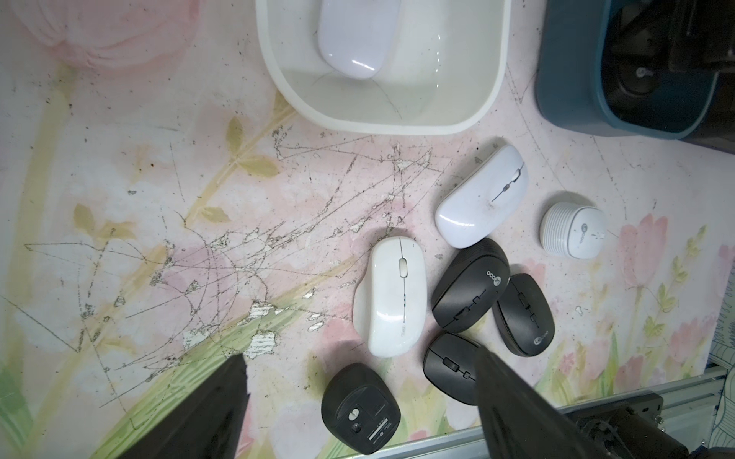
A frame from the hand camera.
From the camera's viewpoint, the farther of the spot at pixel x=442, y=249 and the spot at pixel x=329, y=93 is the spot at pixel x=442, y=249.
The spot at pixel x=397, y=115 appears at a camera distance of 0.229 meters.
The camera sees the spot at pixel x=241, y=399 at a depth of 0.091 meters.
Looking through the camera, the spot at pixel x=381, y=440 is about 0.250 meters away.
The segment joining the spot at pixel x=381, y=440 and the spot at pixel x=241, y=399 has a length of 0.220 meters.
